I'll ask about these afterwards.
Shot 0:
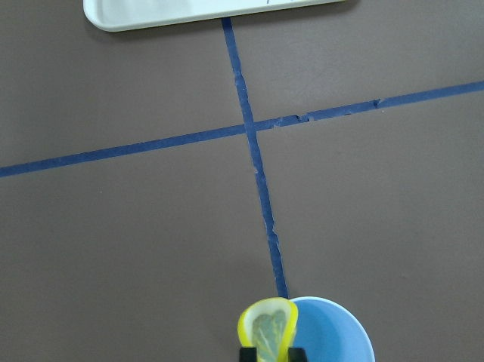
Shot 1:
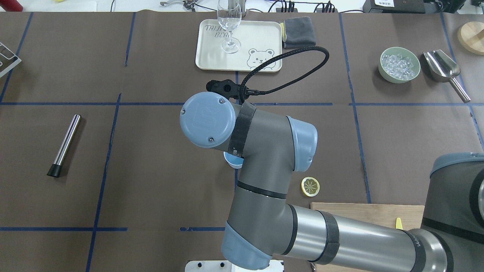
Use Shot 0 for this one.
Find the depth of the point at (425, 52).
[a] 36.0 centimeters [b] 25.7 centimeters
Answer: a
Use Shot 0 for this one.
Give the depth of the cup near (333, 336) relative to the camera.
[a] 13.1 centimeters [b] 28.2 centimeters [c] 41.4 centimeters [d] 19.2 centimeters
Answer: b
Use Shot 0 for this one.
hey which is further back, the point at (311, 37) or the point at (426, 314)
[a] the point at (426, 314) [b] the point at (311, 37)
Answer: b
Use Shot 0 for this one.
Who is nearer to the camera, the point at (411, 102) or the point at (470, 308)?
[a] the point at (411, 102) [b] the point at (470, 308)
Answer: b
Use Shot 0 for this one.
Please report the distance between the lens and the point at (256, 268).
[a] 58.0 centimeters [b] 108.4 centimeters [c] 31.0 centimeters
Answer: c
